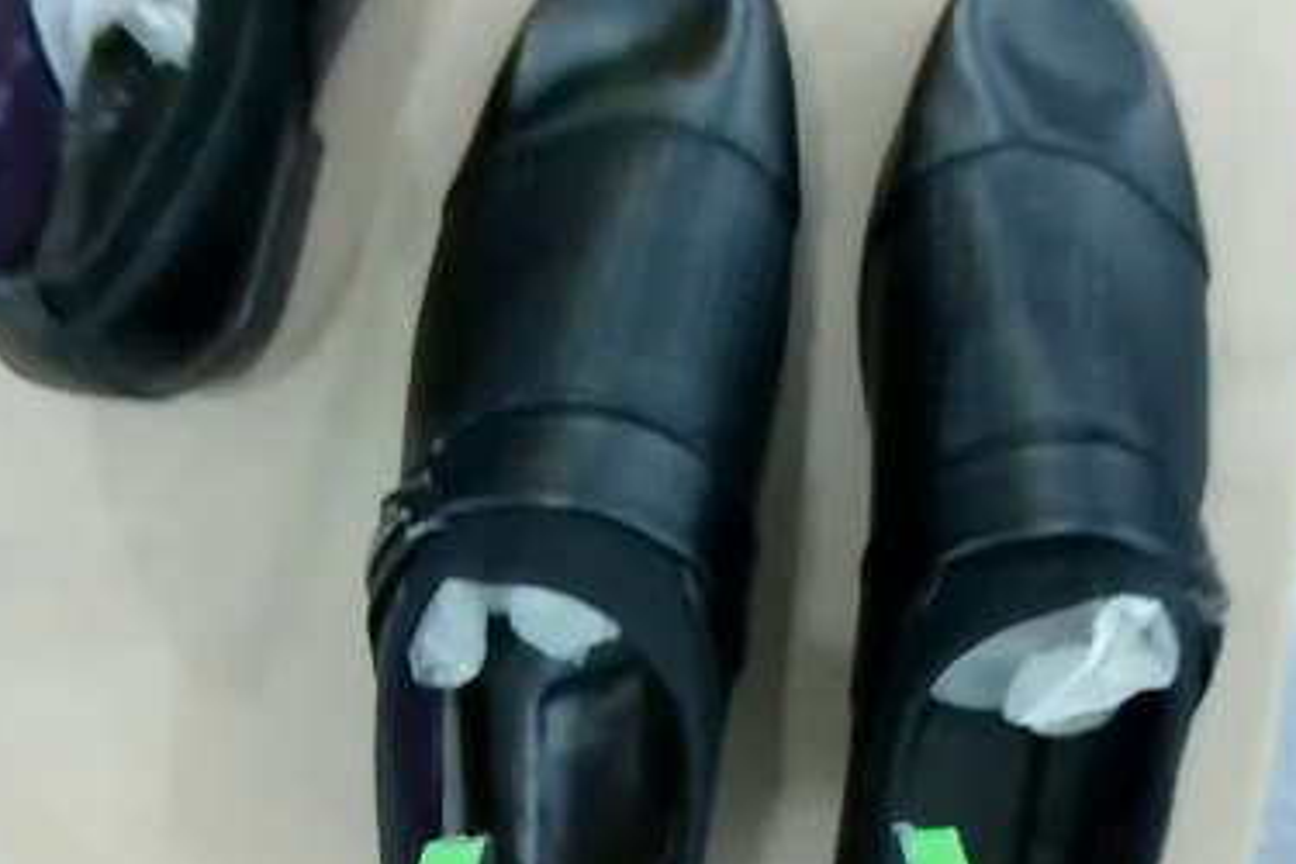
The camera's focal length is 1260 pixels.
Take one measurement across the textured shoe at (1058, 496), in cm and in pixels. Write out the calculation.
Real span ≈ 6.9 cm
Opposite edges: (876, 488), (1201, 503)
Apparent span = √((1201 − 876)² + (503 − 488)²) = 325 px
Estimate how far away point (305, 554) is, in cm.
32.0
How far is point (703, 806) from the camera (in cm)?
23.5
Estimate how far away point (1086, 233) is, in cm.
26.1
